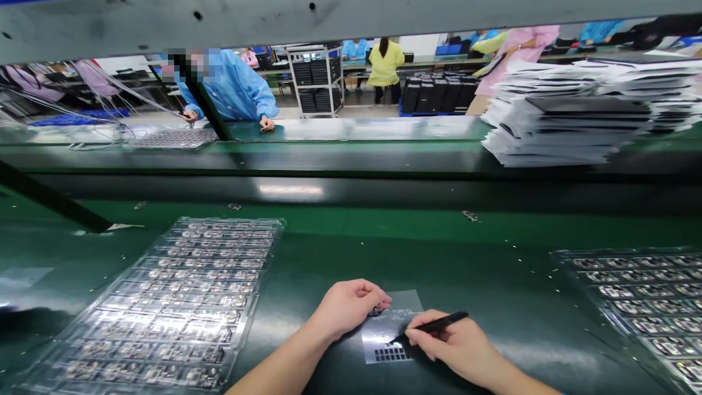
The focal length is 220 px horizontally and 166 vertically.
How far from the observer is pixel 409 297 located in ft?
1.178

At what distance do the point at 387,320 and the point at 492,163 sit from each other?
0.803 m

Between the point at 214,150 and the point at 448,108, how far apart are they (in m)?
3.297

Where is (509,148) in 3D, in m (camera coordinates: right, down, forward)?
(0.489, -0.200, 0.725)

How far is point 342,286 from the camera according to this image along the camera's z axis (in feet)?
1.014

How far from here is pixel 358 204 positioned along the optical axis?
0.617 meters

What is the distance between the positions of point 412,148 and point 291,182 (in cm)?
50.0

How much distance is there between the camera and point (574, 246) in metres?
0.450

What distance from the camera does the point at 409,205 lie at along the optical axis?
63.6cm

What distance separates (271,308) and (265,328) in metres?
0.037

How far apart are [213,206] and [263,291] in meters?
0.379

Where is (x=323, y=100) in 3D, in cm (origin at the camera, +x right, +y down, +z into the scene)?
(-39.3, -178.6, 320.7)

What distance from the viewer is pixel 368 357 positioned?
0.916ft

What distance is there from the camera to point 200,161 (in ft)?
3.712

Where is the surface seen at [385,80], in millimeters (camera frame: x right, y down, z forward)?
(497, -2301, 3511)

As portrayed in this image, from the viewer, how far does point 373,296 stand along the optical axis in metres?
0.308

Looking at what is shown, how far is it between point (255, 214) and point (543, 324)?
2.061ft

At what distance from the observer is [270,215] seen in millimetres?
555

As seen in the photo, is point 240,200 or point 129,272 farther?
point 240,200
